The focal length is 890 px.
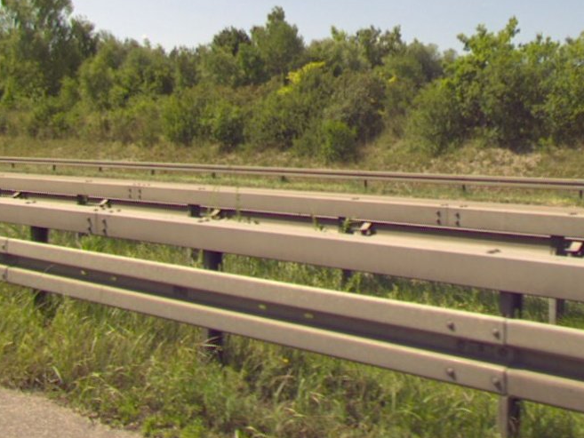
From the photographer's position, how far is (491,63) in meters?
35.3

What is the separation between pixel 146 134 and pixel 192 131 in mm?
3978

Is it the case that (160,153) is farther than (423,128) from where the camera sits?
Yes

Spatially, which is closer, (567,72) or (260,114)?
(567,72)

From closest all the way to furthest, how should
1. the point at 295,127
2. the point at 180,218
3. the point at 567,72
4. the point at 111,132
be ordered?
1. the point at 180,218
2. the point at 567,72
3. the point at 295,127
4. the point at 111,132

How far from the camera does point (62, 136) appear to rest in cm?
5763

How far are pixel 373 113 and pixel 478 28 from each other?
683 cm

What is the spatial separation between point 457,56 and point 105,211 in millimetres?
29391

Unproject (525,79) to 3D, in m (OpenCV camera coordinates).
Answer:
(10.25, -5.91, 37.99)

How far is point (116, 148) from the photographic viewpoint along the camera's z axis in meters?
53.3

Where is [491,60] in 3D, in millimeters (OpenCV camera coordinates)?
(8174, -6283, 35509)

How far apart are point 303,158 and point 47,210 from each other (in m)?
30.6

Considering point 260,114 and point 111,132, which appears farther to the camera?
point 111,132

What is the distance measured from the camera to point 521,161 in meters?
34.1

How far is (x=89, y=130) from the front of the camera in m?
56.0

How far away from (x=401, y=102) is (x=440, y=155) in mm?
3504

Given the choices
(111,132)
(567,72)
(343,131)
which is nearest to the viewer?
(567,72)

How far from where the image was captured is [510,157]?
34588 mm

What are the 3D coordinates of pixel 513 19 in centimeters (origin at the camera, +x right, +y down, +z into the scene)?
(971, -846, 3775)

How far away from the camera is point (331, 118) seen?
42.3m

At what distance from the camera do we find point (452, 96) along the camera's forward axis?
38.0 m

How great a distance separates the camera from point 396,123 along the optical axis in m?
40.1

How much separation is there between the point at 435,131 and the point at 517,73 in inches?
175
